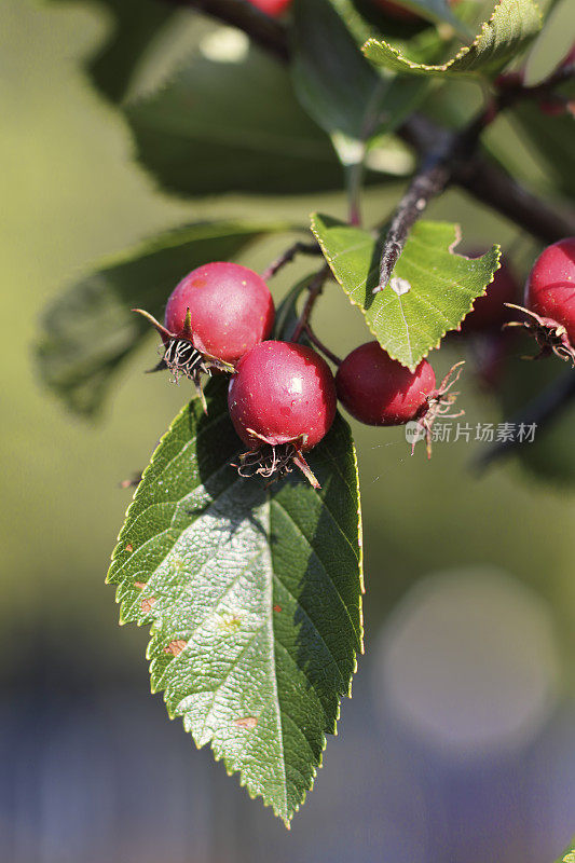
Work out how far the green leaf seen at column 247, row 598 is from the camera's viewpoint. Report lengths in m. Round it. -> around 0.15 m
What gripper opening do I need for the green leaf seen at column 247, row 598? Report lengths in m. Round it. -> around 0.03 m
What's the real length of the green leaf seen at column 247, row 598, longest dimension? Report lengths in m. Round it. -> around 0.05 m
